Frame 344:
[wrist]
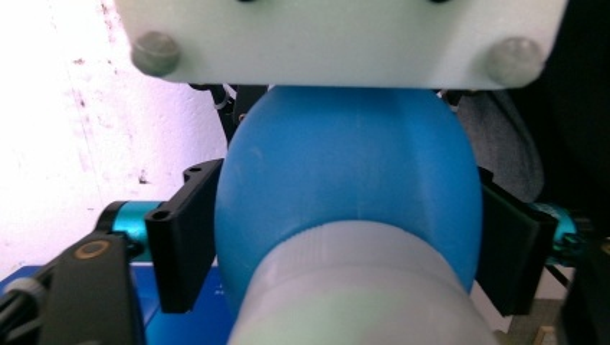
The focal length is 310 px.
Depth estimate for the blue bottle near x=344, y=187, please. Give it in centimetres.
Around 6.6 centimetres
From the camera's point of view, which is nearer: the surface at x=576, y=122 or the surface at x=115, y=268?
The surface at x=115, y=268
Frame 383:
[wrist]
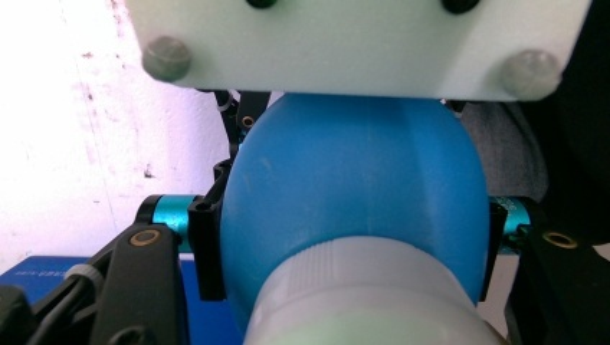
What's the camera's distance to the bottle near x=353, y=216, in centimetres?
Around 6.5 centimetres
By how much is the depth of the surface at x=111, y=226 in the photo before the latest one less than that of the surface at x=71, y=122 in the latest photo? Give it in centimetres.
17.5 centimetres
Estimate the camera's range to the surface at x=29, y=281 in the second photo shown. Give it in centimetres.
Around 26.1 centimetres
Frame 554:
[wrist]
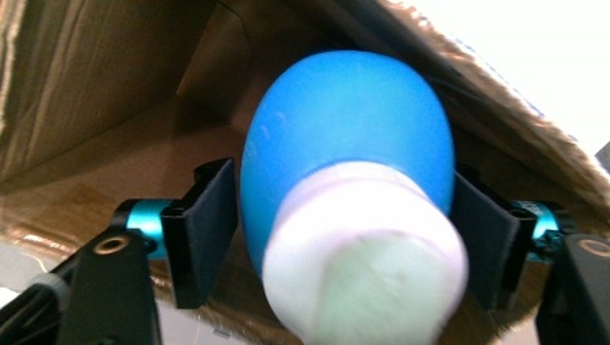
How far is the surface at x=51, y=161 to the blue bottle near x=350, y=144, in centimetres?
Around 9.8 centimetres
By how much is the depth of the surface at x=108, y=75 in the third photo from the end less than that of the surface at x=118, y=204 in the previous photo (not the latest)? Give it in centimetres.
4.0 centimetres
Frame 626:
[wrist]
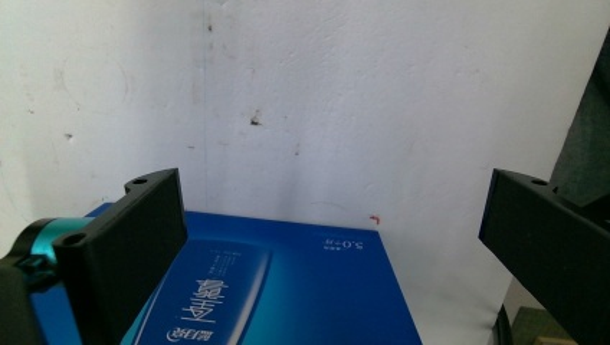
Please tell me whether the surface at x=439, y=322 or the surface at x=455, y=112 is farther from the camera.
The surface at x=439, y=322
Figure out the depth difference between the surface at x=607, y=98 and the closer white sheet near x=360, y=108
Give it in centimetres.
Around 6.9 centimetres
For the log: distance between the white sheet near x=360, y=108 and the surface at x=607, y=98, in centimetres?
Around 27.5 centimetres
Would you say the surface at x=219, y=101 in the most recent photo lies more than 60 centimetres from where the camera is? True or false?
False
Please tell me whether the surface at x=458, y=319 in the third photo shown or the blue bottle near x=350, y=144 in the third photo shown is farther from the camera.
The surface at x=458, y=319 in the third photo shown
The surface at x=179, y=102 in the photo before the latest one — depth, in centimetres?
Around 21.0 centimetres
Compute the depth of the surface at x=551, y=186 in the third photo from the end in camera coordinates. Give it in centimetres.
Around 32.0 centimetres
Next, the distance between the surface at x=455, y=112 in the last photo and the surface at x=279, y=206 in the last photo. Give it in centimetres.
Around 16.4 centimetres
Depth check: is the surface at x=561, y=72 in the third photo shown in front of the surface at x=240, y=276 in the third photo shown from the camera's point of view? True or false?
False
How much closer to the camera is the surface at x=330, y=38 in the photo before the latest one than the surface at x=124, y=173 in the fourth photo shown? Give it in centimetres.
6.1 centimetres
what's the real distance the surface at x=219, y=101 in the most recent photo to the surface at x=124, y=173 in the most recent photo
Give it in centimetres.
Around 10.5 centimetres
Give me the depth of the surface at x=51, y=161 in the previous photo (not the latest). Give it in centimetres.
Around 10.0 centimetres
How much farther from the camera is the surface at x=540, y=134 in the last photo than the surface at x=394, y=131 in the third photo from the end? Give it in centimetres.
18.6 centimetres
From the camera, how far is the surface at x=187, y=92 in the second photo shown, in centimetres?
Around 24.6 centimetres
